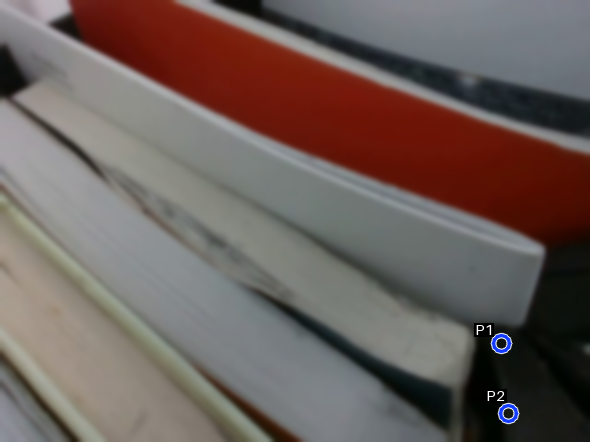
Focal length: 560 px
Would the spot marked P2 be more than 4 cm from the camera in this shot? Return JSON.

{"estimate": true}

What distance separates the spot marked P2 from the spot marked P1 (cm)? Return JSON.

{"estimate_cm": 2.4}

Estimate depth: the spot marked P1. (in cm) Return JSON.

{"estimate_cm": 10.3}

